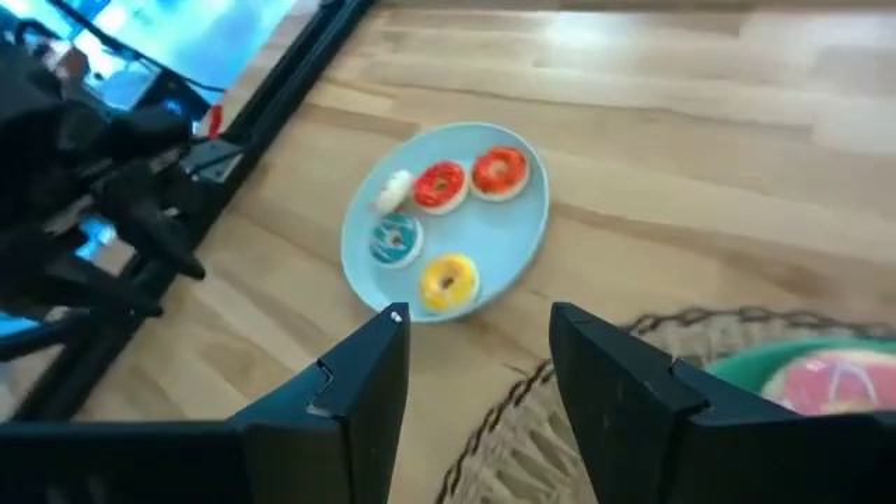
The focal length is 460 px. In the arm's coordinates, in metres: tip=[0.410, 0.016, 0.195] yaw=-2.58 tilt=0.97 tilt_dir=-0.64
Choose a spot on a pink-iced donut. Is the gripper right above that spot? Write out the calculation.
Pink-iced donut: pixel (826, 385)
Spot straight below the gripper: (622, 432)
Offset right in the image ~ 0.097 m
Offset up in the image ~ 0.010 m
Image right, in the arm's axes = (cos(yaw), sin(yaw)) = (cos(-2.58), sin(-2.58)) = (-0.846, -0.533)
Image up, in the arm's axes = (-sin(yaw), cos(yaw)) = (0.533, -0.846)
Move = offset right * image right + offset up * image up = 0.097 * (-0.846, -0.533) + 0.010 * (0.533, -0.846) = (-0.077, -0.060) m
Target = tip + move = (0.410, 0.016) + (-0.077, -0.060) = (0.333, -0.044) m
Length of the move = sqrt((-0.077)**2 + (-0.060)**2) = 0.098 m
Lined up (within 0.02 m)? 0.098 >= 0.02, so no
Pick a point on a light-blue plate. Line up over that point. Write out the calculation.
Light-blue plate: pixel (504, 231)
Spot straight below the gripper: (622, 432)
Offset right in the image ~ -0.059 m
Offset up in the image ~ 0.150 m
Image right, in the arm's axes = (cos(yaw), sin(yaw)) = (cos(-2.58), sin(-2.58)) = (-0.846, -0.533)
Image up, in the arm's axes = (-sin(yaw), cos(yaw)) = (0.533, -0.846)
Move = offset right * image right + offset up * image up = -0.059 * (-0.846, -0.533) + 0.150 * (0.533, -0.846) = (0.130, -0.095) m
Target = tip + move = (0.410, 0.016) + (0.130, -0.095) = (0.540, -0.079) m
Length of the move = sqrt(0.130**2 + (-0.095)**2) = 0.161 m
Lined up before the move (within 0.02 m)? 0.161 >= 0.02, so no
